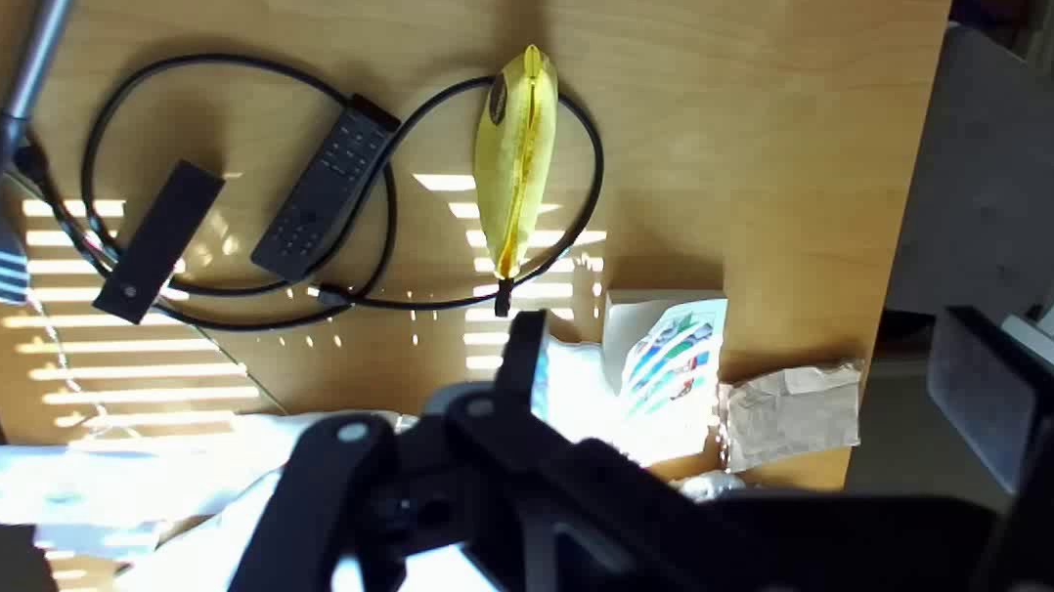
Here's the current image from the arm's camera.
What depth would a depth sensor at the camera report for the wooden counter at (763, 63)? Answer in a sentence.
Answer:
The wooden counter sits about 26.5 inches away.
How far off is the smooth plain bar from whoever took this picture? Tell me briefly.
Answer:
23.6 inches or so.
Quick question, how long is the smooth plain bar? Tell me briefly.
Answer:
Around 5.5 inches, longest side.
